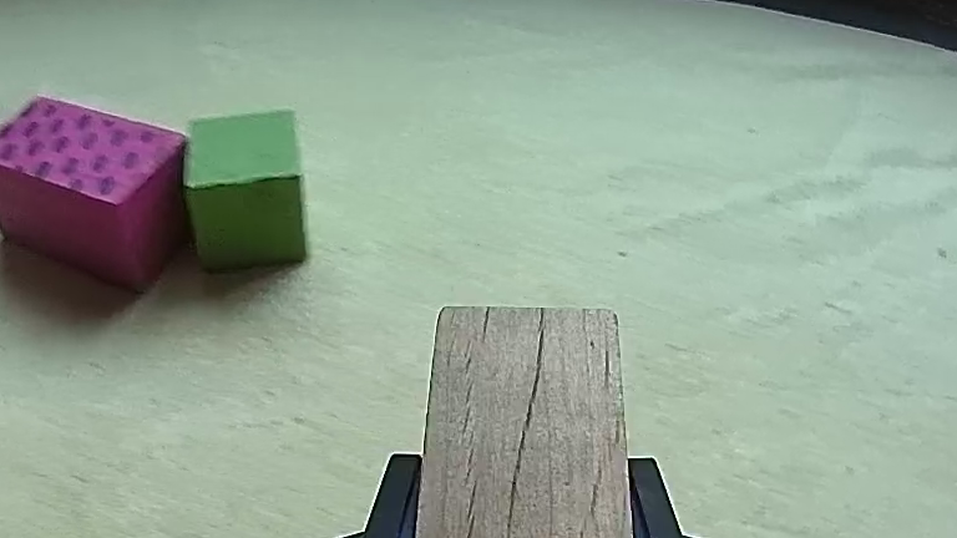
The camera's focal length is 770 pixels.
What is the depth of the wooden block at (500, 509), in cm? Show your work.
Real span ≈ 2.8 cm
Edge pixels: (418, 509), (628, 509)
Apparent span = 628 - 418 = 210 px
Depth = focal length * real span / apparent span = 770 * 2.8 / 210 = 10.3 cm
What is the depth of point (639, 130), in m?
0.260
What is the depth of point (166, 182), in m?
0.175
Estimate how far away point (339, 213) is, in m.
0.209
